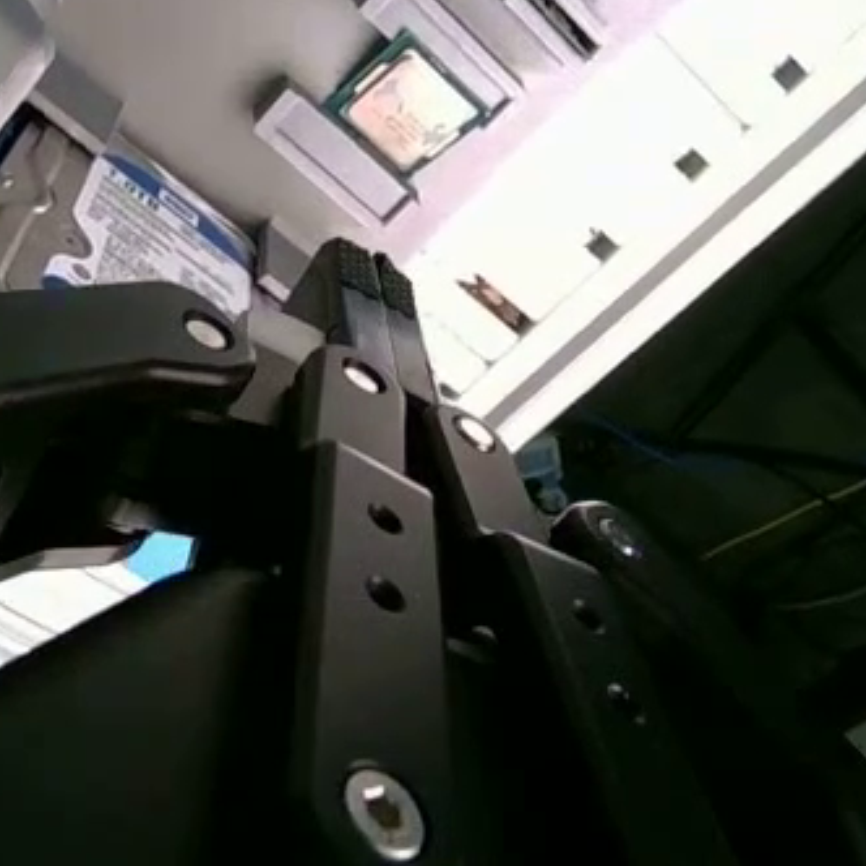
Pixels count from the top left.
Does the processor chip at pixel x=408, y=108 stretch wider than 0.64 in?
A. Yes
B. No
A.
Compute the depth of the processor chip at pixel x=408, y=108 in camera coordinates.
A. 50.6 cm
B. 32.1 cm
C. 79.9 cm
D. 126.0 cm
B.
